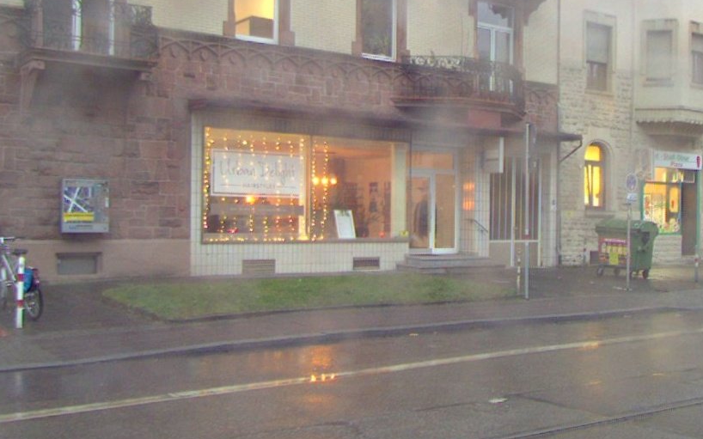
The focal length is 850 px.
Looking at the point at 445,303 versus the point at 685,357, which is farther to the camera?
the point at 445,303

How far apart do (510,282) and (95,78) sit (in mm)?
9109

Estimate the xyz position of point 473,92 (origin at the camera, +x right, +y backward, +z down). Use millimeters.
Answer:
(3531, -24481, -3534)

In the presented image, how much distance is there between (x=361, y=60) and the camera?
67.9 ft

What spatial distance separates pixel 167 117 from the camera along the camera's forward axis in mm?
17760

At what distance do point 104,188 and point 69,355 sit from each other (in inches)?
313

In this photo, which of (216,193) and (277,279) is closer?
(277,279)

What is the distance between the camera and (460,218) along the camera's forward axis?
23.2 metres

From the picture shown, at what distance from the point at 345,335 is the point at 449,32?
1297cm

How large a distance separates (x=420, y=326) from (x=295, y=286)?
8.55 feet

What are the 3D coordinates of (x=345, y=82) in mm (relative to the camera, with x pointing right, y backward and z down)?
(-159, -20480, -3215)

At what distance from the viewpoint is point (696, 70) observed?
27.3 meters

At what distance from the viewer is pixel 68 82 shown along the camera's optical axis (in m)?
16.6

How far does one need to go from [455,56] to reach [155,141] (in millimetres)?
8495

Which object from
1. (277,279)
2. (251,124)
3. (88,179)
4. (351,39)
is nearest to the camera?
(277,279)

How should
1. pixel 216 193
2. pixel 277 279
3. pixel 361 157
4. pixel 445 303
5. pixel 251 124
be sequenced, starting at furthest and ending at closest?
pixel 361 157 → pixel 216 193 → pixel 251 124 → pixel 277 279 → pixel 445 303

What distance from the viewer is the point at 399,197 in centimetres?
2145

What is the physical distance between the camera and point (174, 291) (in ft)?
42.5

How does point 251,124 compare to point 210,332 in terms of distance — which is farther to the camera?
point 251,124

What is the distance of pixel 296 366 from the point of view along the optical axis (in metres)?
19.7

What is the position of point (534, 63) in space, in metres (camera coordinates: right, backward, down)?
(5.21, -24.15, -4.29)

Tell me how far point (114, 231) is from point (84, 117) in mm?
2279

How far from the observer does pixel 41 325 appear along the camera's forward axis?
1072 centimetres
